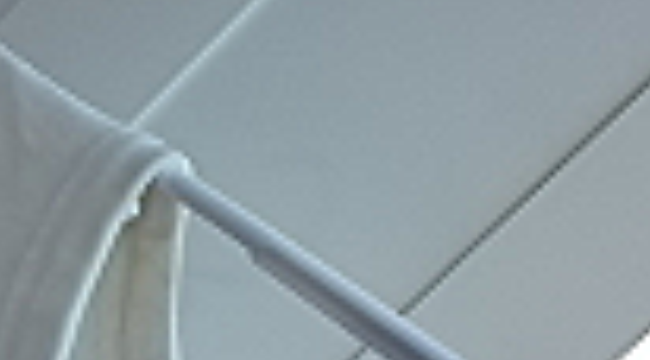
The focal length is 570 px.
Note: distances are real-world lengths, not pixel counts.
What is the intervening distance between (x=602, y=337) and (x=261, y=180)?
223mm

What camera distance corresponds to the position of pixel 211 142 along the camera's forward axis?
0.344m

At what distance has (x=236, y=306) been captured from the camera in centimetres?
35.2

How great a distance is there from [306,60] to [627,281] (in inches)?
8.91

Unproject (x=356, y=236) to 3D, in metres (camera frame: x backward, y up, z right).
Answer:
(-0.337, -0.034, 0.019)

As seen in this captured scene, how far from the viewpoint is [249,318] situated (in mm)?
351

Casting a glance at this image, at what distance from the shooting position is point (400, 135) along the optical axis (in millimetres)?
326

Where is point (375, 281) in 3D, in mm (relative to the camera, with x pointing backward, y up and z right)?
(-339, -61, 31)

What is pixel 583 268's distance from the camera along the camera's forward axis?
315 millimetres

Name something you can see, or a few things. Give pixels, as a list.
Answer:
- slim white hanger (337,306)

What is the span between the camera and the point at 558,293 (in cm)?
31.8

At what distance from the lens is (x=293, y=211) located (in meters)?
0.341

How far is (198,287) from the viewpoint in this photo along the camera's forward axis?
0.355 meters

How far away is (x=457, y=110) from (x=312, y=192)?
0.097 m

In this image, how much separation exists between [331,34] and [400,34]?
39mm
